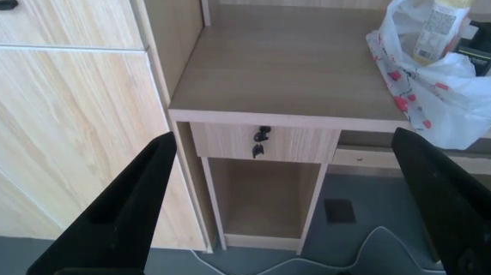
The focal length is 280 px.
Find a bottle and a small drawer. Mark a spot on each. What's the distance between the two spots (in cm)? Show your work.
Bottle: at (451, 5), depth: about 50.4 cm
Small drawer: at (295, 145), depth: about 56.1 cm
Difference in the image plane: about 37.9 cm
Depth difference = 56.1 - 50.4 = 5.7 cm
Total distance = sqrt(difference in the image plane^2 + depth difference^2) = sqrt(37.9^2 + 5.7^2) = 38.3 cm
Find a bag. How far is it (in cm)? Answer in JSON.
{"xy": [451, 102], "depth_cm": 42.2}
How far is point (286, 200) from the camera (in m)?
1.023
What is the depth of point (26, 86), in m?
0.466
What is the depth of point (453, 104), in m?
0.422
